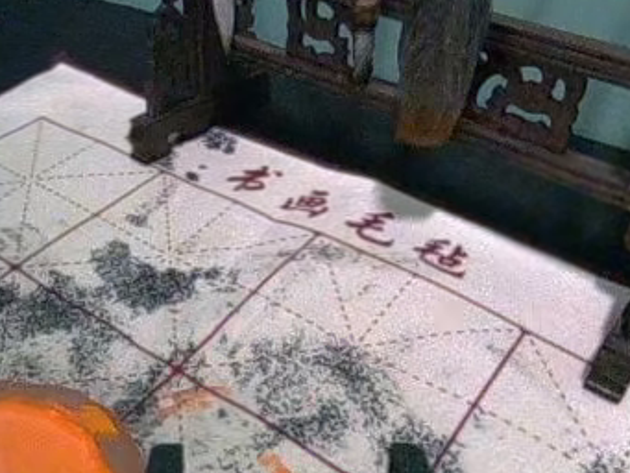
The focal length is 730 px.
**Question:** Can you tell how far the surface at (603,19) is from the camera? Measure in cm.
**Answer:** It's roughly 38.7 centimetres from the lens.

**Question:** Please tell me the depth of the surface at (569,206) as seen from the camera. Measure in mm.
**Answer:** Depth: 364 millimetres.

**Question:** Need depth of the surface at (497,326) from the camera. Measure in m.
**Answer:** Approximately 0.299 metres.

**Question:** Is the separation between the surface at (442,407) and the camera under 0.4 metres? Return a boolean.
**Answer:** True

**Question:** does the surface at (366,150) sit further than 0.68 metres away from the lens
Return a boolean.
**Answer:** False

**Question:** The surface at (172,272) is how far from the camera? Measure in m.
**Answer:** About 0.322 metres from the camera.

